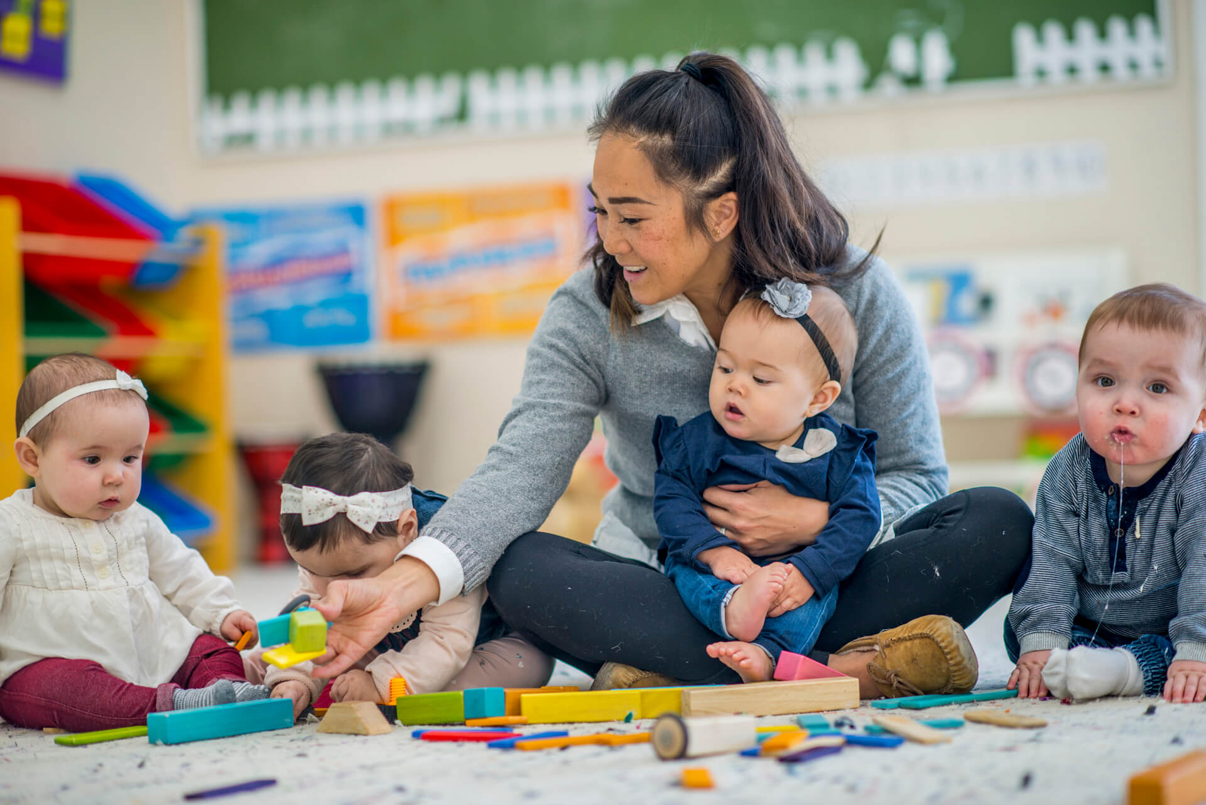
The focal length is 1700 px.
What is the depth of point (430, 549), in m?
1.52
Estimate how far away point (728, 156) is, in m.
1.62
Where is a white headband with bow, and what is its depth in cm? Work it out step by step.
Location: (343, 504)
Endpoints: (281, 502), (411, 507)
Apparent span = √((411 - 281)² + (507 - 502)²) = 130 px
True span ≈ 11.7 cm
Depth = focal length × true span / apparent span = 1700 × 11.7 / 130 = 153.0 cm
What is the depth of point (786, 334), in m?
1.58
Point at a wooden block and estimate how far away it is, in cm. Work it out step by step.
Location: (772, 698)
Endpoints: (683, 702), (858, 693)
Apparent span = √((858 - 683)² + (702 - 693)²) = 175 px
True span ≈ 14.9 cm
Depth = focal length × true span / apparent span = 1700 × 14.9 / 175 = 144.7 cm
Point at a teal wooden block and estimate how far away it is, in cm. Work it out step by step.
Location: (220, 721)
Endpoints: (147, 730), (292, 711)
Apparent span = √((292 - 147)² + (730 - 711)²) = 146 px
True span ≈ 12.5 cm
Depth = focal length × true span / apparent span = 1700 × 12.5 / 146 = 145.5 cm
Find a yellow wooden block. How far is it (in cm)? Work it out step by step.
Location: (580, 706)
Endpoints: (520, 709), (639, 704)
Apparent span = √((639 - 520)² + (709 - 704)²) = 119 px
True span ≈ 10.3 cm
Depth = focal length × true span / apparent span = 1700 × 10.3 / 119 = 147.1 cm
